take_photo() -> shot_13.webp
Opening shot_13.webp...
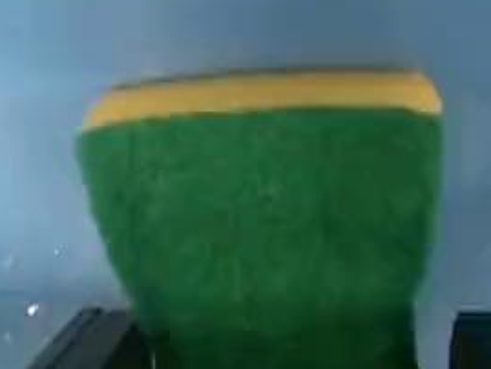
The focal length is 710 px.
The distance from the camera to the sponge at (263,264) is fourteen centimetres.
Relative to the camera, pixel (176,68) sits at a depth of fifteen centimetres.
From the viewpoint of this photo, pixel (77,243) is seventeen centimetres away.
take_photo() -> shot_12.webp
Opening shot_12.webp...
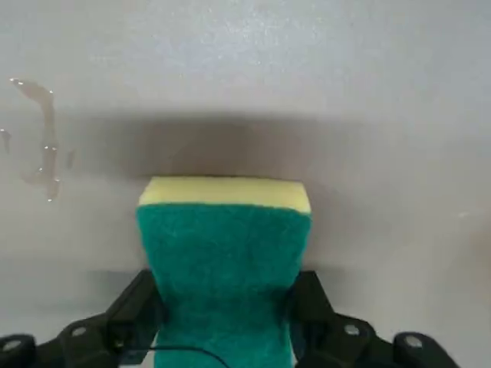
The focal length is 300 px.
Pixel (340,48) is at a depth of thirteen centimetres.
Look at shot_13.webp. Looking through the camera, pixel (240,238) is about fourteen centimetres away.
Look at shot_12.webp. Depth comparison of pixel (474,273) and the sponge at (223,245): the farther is pixel (474,273).
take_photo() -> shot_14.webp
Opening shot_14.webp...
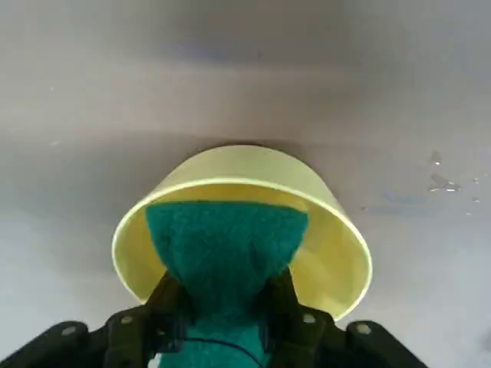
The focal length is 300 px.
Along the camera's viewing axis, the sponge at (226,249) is twelve centimetres out.
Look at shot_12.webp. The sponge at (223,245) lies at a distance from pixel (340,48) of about ten centimetres.
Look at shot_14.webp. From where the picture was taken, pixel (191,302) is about twelve centimetres away.
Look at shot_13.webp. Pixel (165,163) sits thirteen centimetres from the camera.
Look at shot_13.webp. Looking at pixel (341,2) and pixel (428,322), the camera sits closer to pixel (341,2).
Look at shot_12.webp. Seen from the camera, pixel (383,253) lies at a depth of sixteen centimetres.
